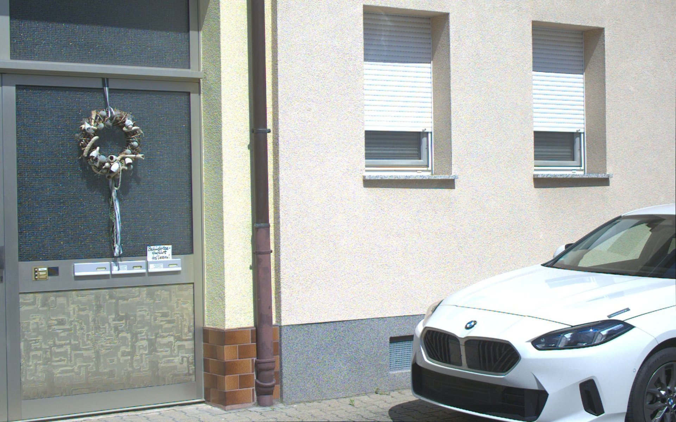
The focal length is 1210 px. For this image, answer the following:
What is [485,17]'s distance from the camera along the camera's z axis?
9.57 m

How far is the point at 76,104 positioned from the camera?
8094mm

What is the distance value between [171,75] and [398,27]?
1980 millimetres

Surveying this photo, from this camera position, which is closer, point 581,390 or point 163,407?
point 581,390

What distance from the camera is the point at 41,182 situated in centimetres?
794

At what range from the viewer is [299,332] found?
8.59 meters

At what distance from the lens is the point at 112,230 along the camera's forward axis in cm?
819

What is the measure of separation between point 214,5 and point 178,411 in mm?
2867

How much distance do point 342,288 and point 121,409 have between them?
5.91 ft

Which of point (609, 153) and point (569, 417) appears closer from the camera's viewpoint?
point (569, 417)

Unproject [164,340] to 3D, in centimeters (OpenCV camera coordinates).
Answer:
(-120, 93, 844)

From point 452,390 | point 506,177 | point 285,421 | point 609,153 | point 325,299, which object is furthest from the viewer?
point 609,153

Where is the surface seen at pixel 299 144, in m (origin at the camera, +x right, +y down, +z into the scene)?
(-0.26, -0.45, 8.62)

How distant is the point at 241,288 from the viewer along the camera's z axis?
27.8ft

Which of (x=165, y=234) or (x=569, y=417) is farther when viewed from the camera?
(x=165, y=234)

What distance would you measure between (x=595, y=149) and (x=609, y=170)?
0.79 ft

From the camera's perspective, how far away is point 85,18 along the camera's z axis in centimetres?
812

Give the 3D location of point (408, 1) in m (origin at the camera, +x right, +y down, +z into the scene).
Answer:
(0.56, -1.55, 9.17)

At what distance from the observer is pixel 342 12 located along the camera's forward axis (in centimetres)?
883

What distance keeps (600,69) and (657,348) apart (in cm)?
412

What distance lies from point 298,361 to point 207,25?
246 cm

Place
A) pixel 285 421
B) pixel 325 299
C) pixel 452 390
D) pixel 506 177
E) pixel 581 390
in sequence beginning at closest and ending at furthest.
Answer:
pixel 581 390 < pixel 452 390 < pixel 285 421 < pixel 325 299 < pixel 506 177

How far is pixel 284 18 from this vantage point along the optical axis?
855 cm
